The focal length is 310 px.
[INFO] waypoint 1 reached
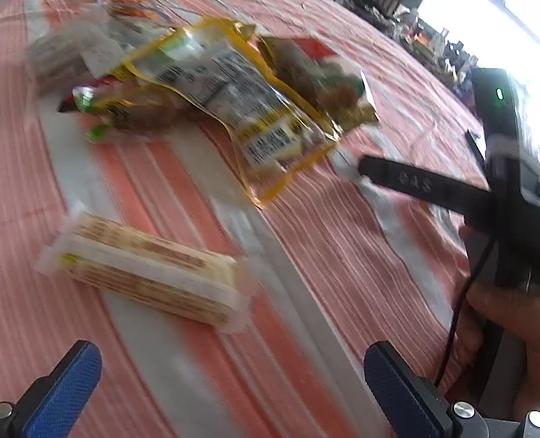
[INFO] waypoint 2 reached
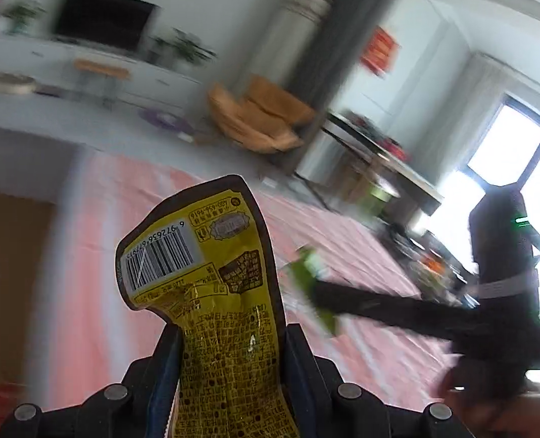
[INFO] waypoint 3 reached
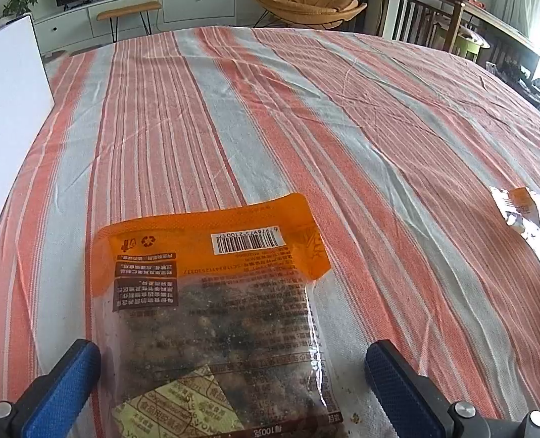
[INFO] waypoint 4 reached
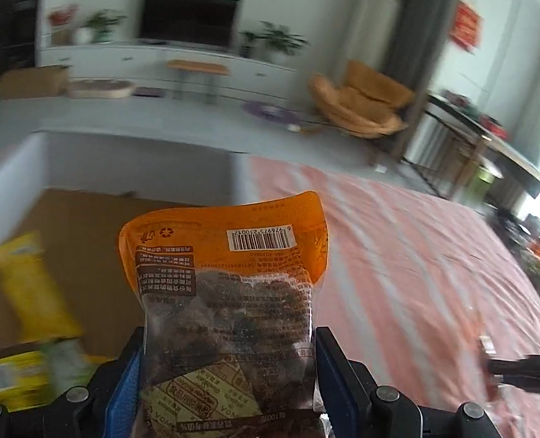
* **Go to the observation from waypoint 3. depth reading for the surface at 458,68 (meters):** 0.50
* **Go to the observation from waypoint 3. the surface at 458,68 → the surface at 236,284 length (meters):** 0.65
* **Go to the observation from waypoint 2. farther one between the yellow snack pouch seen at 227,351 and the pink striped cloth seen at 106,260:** pink striped cloth
